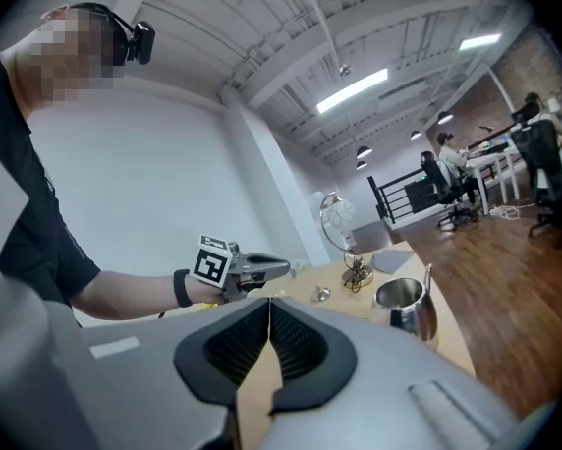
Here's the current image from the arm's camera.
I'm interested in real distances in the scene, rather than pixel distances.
How distant is point (329, 253) from point (287, 223)?
Answer: Approximately 0.88 m.
How distant is point (189, 125) from point (395, 220)?
Answer: Approximately 4.11 m.
How distant is point (300, 120) from point (138, 243)?
Answer: Approximately 3.47 m.
